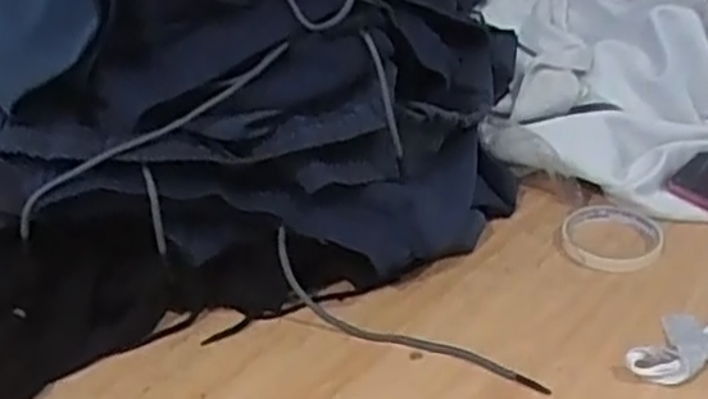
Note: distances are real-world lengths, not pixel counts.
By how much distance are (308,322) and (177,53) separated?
0.755 feet

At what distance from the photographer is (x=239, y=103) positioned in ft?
2.118

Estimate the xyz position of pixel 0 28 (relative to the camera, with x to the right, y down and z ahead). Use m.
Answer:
(-0.255, -0.124, 0.626)

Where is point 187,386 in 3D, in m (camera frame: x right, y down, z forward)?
(-0.119, 0.135, 0.621)

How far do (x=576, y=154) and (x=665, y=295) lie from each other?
0.167m

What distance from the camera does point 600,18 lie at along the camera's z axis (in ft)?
3.005

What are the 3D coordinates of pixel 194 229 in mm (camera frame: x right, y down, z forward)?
(-120, 22, 647)

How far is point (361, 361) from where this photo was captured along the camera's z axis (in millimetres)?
635

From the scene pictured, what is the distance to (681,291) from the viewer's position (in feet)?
2.241

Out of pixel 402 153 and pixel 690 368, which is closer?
pixel 690 368

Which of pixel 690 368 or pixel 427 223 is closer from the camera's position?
pixel 690 368

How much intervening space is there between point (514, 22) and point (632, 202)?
25.8cm

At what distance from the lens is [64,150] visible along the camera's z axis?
612 mm

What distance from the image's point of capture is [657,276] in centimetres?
70.3

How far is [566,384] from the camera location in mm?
598

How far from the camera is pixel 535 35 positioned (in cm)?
90.5

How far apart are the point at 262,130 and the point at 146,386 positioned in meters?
0.206

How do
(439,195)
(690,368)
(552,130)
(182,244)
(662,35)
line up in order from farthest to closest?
(662,35), (552,130), (439,195), (182,244), (690,368)

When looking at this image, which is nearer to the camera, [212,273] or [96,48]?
[96,48]

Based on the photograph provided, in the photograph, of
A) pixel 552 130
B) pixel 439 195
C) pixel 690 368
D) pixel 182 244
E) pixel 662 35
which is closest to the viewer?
pixel 690 368

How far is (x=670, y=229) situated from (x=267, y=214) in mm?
373

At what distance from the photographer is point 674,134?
0.827 meters

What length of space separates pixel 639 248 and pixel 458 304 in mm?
186
